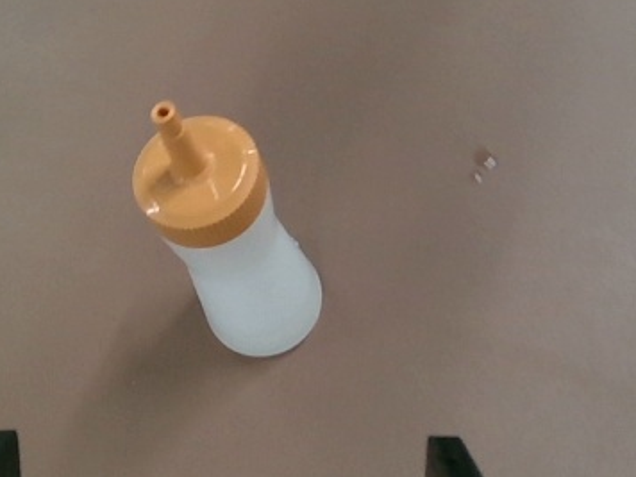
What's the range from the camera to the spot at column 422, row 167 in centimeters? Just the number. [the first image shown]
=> 44.8
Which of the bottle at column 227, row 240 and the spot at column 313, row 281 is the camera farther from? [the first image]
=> spot at column 313, row 281
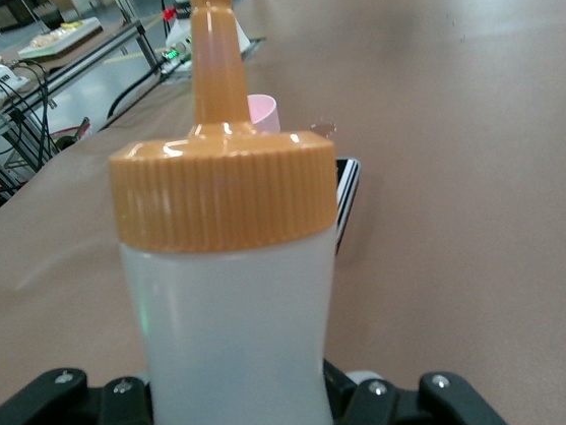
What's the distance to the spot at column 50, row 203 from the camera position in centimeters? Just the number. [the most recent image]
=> 64.8
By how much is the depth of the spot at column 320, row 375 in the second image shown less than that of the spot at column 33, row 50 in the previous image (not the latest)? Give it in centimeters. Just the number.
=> 41.3
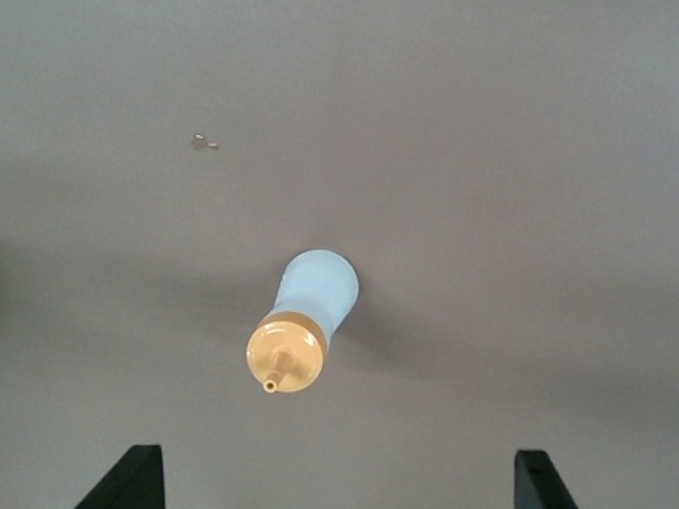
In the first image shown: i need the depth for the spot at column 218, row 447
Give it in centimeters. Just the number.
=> 38.5
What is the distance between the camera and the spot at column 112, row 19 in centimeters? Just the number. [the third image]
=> 53.4
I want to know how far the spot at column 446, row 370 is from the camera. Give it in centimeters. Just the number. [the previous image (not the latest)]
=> 28.2
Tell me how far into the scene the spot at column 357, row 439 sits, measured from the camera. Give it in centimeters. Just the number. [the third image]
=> 60.3
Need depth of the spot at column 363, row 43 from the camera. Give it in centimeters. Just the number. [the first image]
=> 49.7
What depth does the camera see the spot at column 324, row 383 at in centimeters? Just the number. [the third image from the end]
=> 39.6
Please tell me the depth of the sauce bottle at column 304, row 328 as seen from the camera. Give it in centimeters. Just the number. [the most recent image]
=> 40.8
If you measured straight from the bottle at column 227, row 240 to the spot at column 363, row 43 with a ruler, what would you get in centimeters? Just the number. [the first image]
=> 26.0
